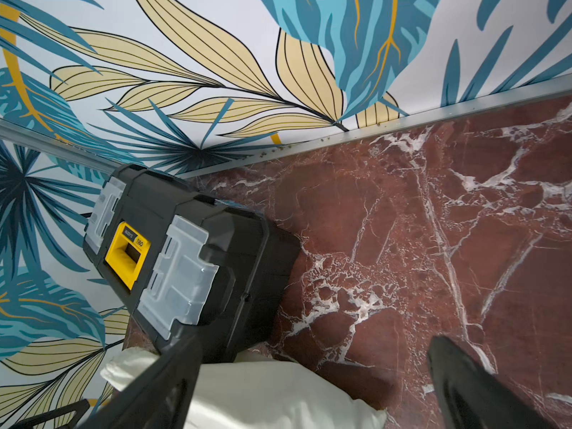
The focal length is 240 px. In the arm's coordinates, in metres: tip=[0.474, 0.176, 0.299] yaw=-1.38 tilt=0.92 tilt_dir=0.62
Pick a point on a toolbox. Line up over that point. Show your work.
Toolbox: at (193, 258)
Where the gripper would land: (412, 318)
Error right in the picture ≈ -0.223 m
Error up in the picture ≈ 0.063 m
Picture right, in the arm's axes = (cos(yaw), sin(yaw)) = (cos(-1.38), sin(-1.38)) = (0.190, -0.982)
Picture up, in the arm's axes = (-sin(yaw), cos(yaw)) = (0.982, 0.190)
Move = error right × picture right + error up × picture up = -0.223 × (0.190, -0.982) + 0.063 × (0.982, 0.190) = (0.019, 0.231) m
Goal = tip + move = (0.474, 0.176) + (0.019, 0.231) = (0.493, 0.407) m
Distance to move = √(0.019² + 0.231²) = 0.232 m
Lined up before moving (within 0.02 m)? 0.232 ≥ 0.02, so no
